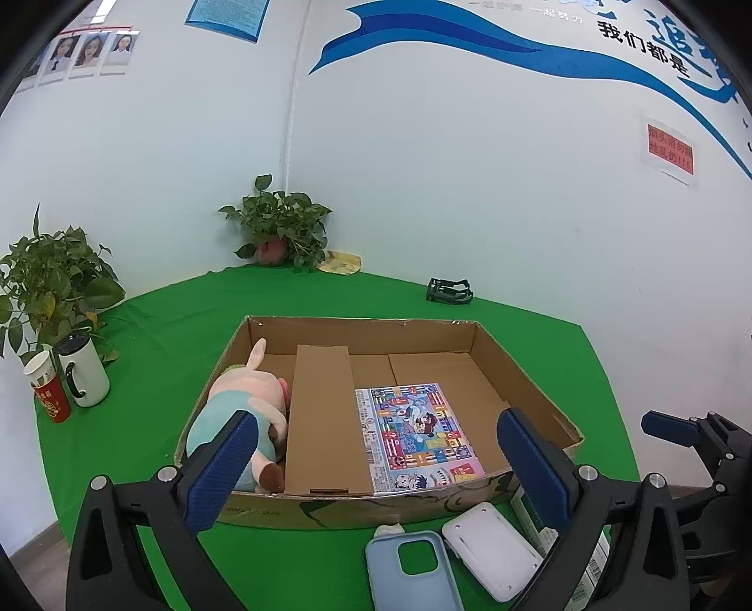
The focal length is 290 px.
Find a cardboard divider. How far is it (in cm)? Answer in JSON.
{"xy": [324, 413], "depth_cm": 34.0}
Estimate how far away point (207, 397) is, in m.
0.324
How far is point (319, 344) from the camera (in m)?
0.589
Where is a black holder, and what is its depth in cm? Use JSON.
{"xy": [449, 290], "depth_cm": 107.0}
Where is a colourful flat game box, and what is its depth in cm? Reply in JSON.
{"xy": [418, 432], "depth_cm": 36.1}
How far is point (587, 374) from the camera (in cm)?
60.3
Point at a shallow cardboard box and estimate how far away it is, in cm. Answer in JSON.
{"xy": [521, 376], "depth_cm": 44.5}
